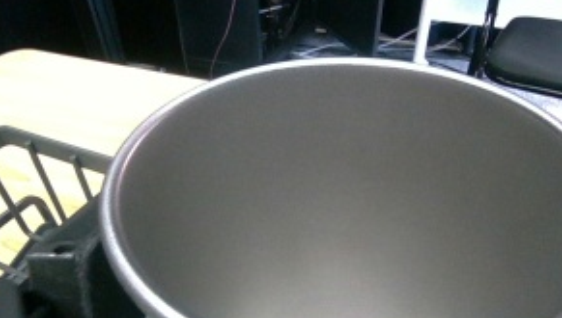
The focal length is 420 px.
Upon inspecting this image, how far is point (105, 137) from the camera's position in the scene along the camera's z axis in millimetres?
376

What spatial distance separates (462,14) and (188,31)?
40.01 inches

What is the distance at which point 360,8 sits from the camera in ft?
5.256

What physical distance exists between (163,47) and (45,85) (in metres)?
1.163

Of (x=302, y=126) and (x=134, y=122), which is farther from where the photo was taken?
(x=134, y=122)

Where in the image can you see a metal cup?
(369, 222)

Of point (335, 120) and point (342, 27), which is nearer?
point (335, 120)

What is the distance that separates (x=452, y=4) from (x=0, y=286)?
1.751 meters

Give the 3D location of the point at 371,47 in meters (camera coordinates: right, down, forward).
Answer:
(0.343, -0.421, 1.582)

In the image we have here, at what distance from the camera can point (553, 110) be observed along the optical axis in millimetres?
1510

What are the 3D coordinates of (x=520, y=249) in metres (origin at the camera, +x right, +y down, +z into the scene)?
(0.048, 0.018, 0.081)

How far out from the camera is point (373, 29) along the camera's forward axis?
1.543 m

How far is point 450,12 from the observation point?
1580 mm

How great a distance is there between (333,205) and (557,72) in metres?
0.911

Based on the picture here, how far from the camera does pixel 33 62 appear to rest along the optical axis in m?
0.511

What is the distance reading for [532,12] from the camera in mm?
1425

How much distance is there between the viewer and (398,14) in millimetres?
1872

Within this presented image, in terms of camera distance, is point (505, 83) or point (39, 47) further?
point (39, 47)
